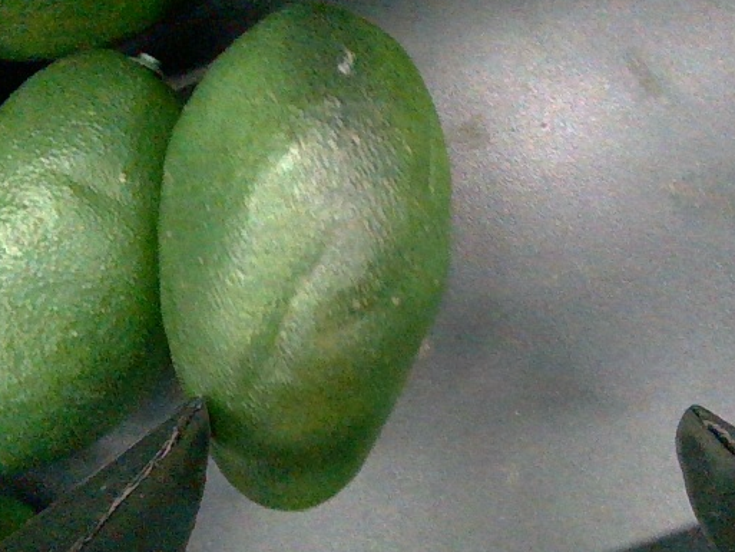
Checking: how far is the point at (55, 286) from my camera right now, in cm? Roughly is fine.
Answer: 10
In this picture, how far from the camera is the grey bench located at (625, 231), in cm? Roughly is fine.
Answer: 14
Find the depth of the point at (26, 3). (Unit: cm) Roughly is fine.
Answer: 11
